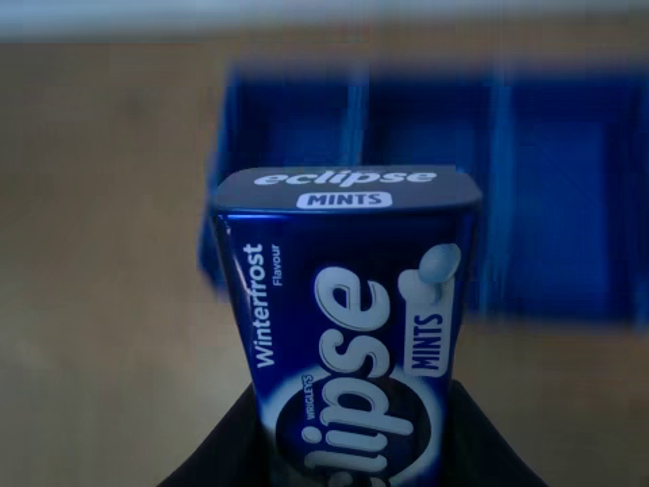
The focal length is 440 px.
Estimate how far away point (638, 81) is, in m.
0.296
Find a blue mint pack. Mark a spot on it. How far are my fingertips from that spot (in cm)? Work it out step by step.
Where the fingertips would meet: pixel (368, 383), depth ≈ 9.9 cm
Blue mint pack: pixel (346, 242), depth ≈ 5.9 cm
Ahead = object depth − fingertip depth = 5.9 − 9.9 = -4.0 cm
Right of the fingertips ≈ -0.3 cm
Down from the fingertips ≈ -3.1 cm
Distance = √(ahead² + right² + down²) = √((-4.0)² + (-0.3)² + (-3.1)²) = 5.1 cm
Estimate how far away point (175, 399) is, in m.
0.355
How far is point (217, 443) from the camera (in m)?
0.065
